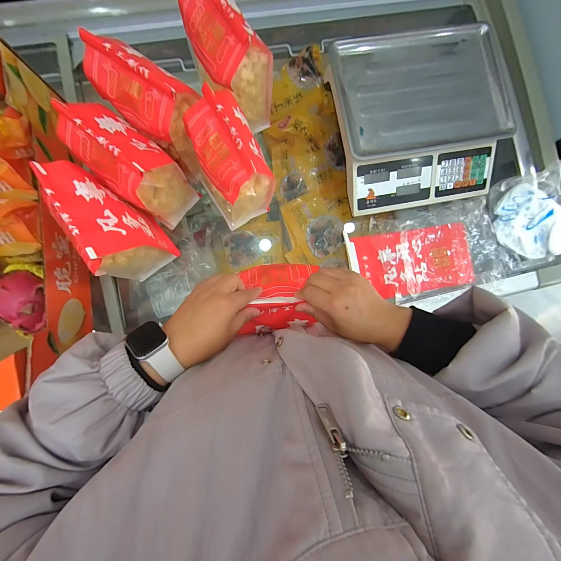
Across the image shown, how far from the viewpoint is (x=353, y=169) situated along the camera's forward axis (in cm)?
54.5

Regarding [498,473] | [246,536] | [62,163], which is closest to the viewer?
[246,536]

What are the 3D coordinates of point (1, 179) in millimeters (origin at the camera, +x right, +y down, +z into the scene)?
(-416, -151, 409)

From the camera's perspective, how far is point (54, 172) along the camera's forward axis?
0.357 m

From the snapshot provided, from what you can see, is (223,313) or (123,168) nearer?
(223,313)

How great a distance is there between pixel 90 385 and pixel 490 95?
80.3 cm

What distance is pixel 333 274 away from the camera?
1.091ft

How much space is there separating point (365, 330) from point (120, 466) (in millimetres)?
252

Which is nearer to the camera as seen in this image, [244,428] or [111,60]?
[244,428]

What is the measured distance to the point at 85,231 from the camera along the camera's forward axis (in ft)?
1.162

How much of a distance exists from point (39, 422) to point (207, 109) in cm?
40.5

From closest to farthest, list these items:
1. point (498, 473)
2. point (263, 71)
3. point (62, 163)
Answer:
point (498, 473), point (62, 163), point (263, 71)

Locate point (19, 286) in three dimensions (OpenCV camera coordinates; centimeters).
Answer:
(-43.5, 1.1, 45.7)

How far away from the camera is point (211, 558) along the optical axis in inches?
5.51

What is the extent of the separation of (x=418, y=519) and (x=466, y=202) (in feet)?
2.142

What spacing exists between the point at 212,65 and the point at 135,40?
31.4 cm

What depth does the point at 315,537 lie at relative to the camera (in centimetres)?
12.6

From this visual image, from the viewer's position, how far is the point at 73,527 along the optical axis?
0.548ft

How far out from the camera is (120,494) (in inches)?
6.89

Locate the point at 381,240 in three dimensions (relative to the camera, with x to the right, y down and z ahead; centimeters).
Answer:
(22.5, -9.0, 60.8)

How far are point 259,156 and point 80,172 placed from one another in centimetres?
24.9

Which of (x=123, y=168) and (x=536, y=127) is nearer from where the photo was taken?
(x=123, y=168)

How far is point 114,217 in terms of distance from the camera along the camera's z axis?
396 millimetres
